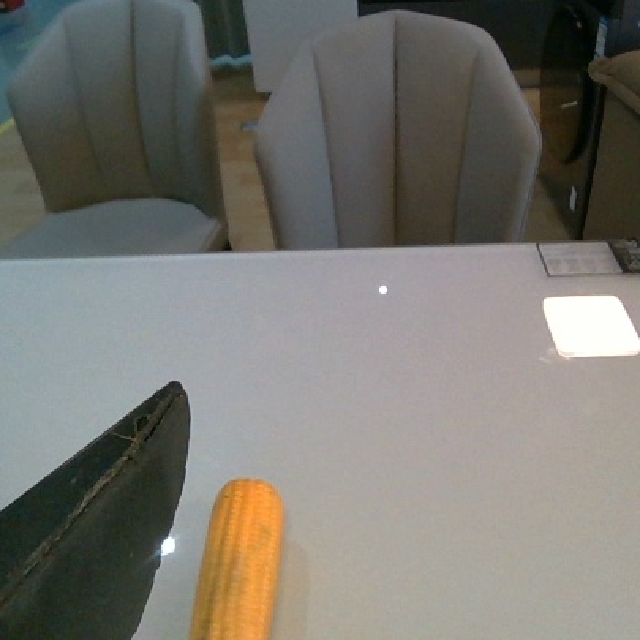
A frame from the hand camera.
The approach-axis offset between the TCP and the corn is 143 mm.
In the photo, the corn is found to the left of the gripper.
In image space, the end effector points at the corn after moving down.
